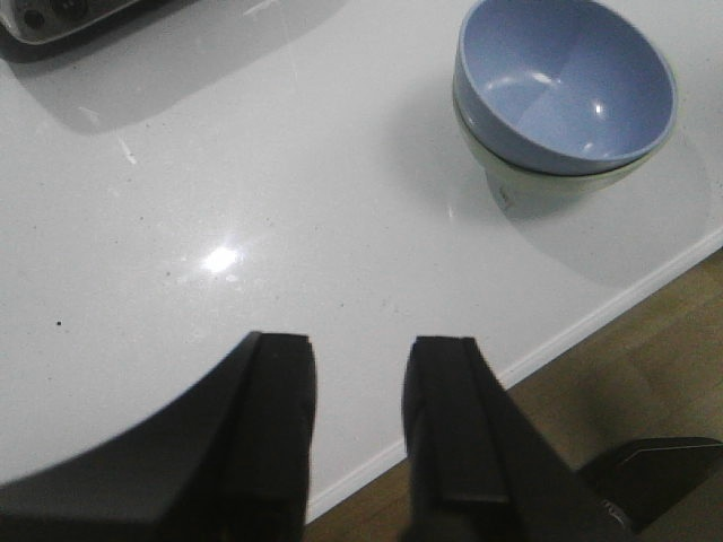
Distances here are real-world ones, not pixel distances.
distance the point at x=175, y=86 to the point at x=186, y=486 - 441 millimetres.
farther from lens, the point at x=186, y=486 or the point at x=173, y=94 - The point at x=173, y=94.
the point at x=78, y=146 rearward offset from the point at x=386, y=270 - 76 millimetres.
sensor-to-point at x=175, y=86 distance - 454 millimetres.
